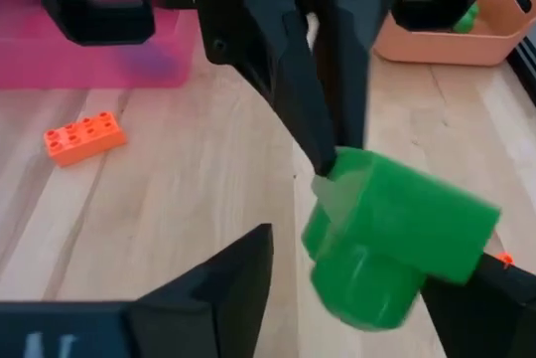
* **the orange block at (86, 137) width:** 4 cm
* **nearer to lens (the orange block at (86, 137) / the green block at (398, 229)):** The green block
